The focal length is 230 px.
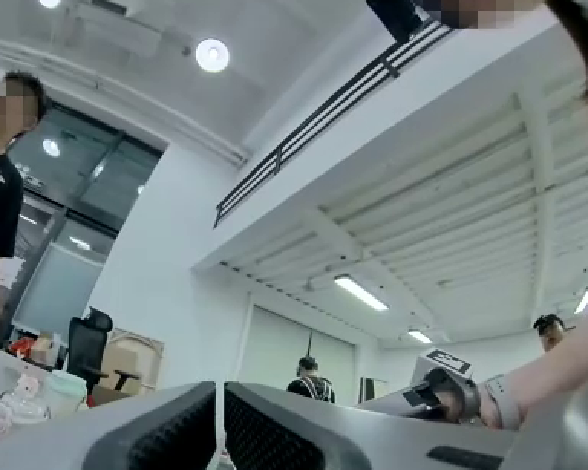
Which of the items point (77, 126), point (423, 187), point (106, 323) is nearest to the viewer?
point (106, 323)

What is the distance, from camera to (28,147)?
6.644 feet

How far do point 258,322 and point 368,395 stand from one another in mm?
3464

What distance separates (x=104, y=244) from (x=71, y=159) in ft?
5.240

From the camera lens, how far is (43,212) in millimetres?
2035

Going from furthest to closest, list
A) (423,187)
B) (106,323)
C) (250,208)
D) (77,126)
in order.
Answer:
1. (77,126)
2. (250,208)
3. (423,187)
4. (106,323)

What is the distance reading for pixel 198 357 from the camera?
2666 millimetres

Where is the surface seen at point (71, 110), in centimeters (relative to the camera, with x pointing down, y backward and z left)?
(-249.8, -273.6, 372.3)

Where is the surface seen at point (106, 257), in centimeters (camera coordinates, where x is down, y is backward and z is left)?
(25.0, -250.7, 257.1)

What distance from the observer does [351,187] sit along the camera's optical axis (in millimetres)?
2145

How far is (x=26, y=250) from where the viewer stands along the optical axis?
5.624 feet

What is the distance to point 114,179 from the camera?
2968 millimetres

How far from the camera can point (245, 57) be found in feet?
10.481

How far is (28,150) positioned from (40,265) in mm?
1968

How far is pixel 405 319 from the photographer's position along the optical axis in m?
4.379

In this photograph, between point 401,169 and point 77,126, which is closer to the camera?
point 401,169

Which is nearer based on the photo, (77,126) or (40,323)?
(40,323)

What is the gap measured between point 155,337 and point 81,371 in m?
1.433

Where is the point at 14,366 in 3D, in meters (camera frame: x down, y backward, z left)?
(1.175, -0.888, 2.509)

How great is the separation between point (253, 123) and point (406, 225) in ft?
10.097

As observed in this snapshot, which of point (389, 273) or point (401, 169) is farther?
point (389, 273)

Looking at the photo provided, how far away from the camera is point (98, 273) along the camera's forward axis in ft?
7.712

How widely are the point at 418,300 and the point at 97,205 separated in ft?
17.636
